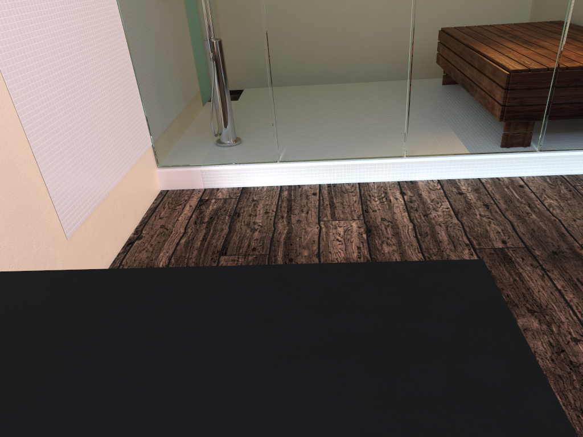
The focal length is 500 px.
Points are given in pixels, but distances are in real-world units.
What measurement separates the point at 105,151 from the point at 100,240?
1.28 feet

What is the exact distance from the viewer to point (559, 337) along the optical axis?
5.23 feet

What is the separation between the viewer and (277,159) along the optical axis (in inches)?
110

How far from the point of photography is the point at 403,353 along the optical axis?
46 cm

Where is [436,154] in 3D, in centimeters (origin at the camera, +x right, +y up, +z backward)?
(77, 45, -267)

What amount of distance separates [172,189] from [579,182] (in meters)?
2.15

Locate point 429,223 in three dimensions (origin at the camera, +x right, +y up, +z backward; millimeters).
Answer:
(630, 70, -2301)

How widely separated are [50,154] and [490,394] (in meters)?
1.69

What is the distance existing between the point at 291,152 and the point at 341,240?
2.35ft

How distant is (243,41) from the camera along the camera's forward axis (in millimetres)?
2420

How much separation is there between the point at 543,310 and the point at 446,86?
1262 mm

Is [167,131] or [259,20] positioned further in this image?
[167,131]

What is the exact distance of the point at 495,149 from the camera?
8.67 ft

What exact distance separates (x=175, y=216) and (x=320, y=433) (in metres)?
2.24

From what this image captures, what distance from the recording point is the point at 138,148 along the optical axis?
2526 mm

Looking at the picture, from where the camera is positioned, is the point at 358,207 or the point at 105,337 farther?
the point at 358,207

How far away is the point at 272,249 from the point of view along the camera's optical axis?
7.17 ft

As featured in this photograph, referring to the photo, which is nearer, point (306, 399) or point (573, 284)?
point (306, 399)

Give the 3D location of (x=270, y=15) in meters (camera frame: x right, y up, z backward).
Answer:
(-0.10, 1.04, -2.36)

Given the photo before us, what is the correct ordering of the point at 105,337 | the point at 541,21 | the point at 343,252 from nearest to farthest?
the point at 105,337
the point at 343,252
the point at 541,21

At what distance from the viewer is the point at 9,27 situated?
154 centimetres

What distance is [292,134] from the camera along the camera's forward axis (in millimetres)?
2652

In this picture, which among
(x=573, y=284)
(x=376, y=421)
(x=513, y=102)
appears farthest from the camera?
(x=513, y=102)
